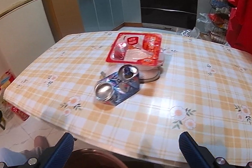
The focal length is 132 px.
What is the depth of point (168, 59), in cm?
42.7
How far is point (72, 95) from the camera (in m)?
0.353
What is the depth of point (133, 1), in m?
1.721
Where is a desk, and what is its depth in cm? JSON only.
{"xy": [201, 96], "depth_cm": 30.3}
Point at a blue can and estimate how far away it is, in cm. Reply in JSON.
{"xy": [117, 87], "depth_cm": 33.0}
